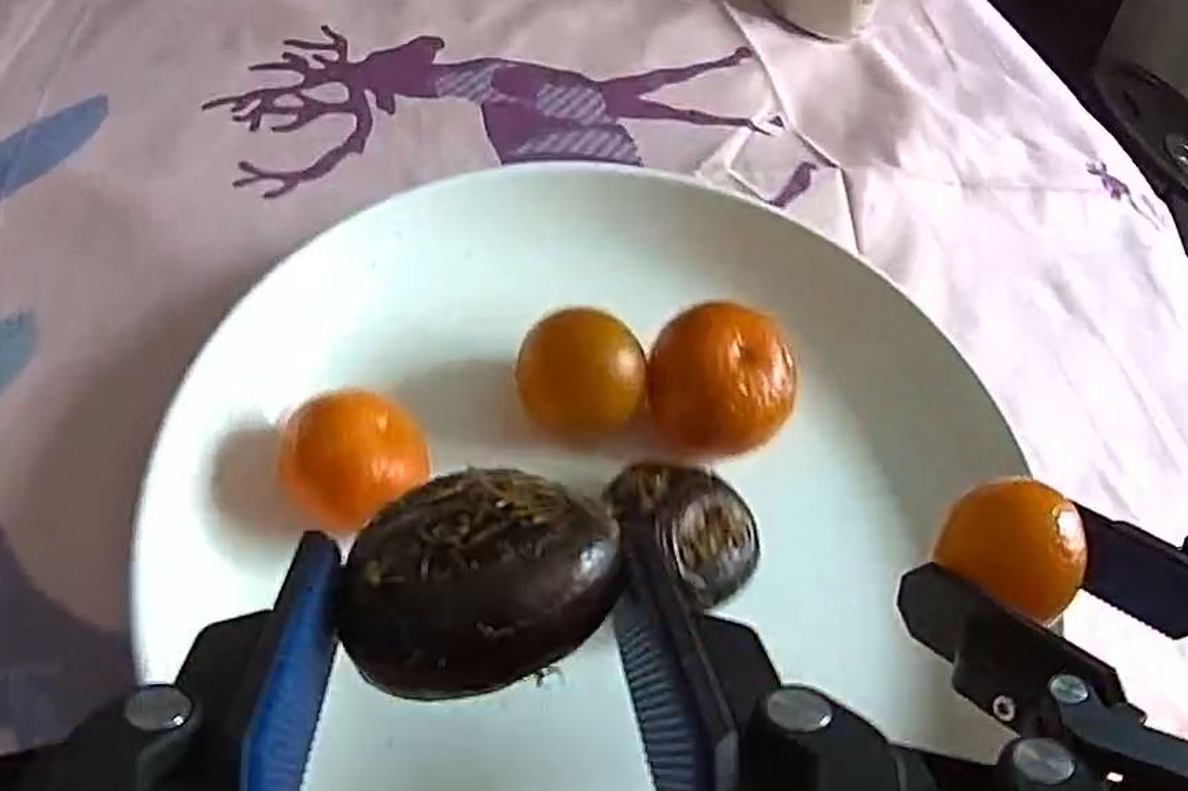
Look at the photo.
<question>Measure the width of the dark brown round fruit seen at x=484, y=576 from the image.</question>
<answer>0.042 m.</answer>
